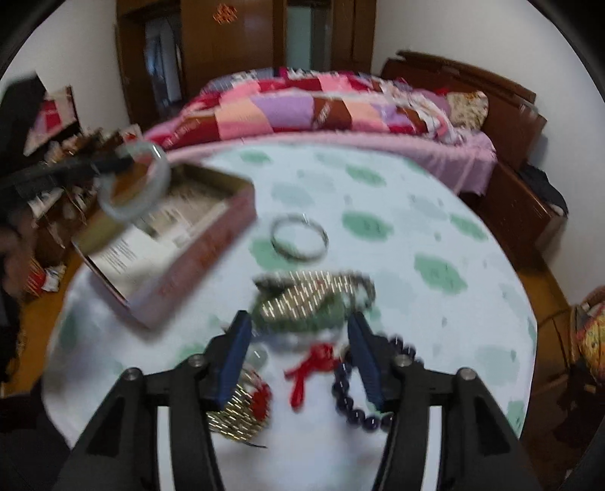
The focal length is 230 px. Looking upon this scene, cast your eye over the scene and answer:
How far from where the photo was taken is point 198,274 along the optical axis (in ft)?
0.692

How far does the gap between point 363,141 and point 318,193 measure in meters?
0.724

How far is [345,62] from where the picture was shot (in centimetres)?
231.3

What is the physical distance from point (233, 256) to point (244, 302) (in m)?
0.058

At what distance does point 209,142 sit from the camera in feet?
2.515

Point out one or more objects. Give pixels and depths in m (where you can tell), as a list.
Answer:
- pearl strand (313, 298)
- red tassel (308, 368): 0.162 m
- silver bangle (299, 235)
- dark bead bracelet (351, 400)

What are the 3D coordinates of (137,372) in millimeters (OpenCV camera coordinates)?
(-59, 43, 64)

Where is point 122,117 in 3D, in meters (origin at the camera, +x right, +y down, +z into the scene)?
(-2.278, -1.847, 1.971)

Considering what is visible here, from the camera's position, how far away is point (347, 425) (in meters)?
0.131

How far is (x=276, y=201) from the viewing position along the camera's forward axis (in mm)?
297

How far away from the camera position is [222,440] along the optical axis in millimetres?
120

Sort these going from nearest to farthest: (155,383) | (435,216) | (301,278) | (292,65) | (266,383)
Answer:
1. (155,383)
2. (266,383)
3. (301,278)
4. (435,216)
5. (292,65)

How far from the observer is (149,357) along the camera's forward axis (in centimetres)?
15.8

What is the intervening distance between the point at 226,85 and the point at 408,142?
4.314 ft

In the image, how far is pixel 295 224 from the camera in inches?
10.58

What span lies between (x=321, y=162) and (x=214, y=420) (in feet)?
1.221

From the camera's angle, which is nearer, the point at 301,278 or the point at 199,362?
the point at 199,362

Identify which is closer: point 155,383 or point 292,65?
point 155,383
